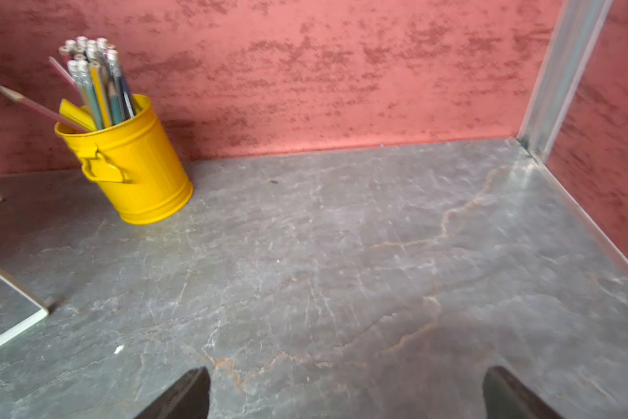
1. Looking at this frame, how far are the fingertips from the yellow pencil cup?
13.1 inches
